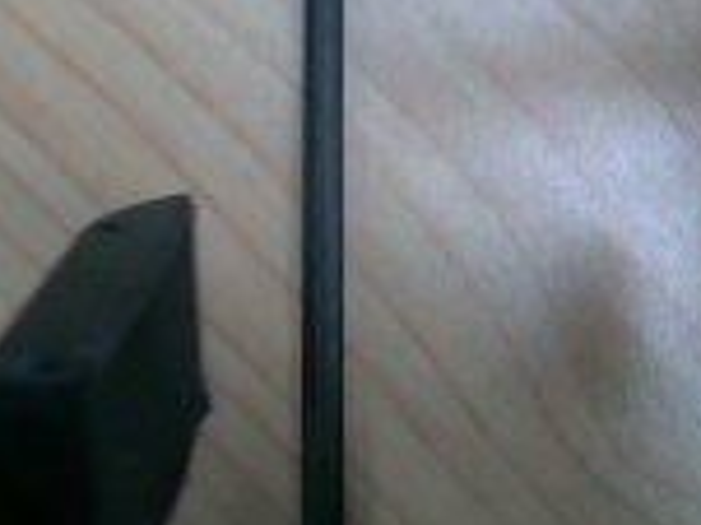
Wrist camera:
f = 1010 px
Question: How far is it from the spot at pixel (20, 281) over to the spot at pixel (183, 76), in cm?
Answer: 3 cm.

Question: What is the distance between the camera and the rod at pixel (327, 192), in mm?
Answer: 127 mm.

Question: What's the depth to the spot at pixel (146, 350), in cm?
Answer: 8 cm.

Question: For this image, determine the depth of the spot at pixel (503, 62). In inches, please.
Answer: 5 in.

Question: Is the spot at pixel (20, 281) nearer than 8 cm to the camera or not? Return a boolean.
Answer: False

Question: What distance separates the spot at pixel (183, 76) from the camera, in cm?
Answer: 13 cm.

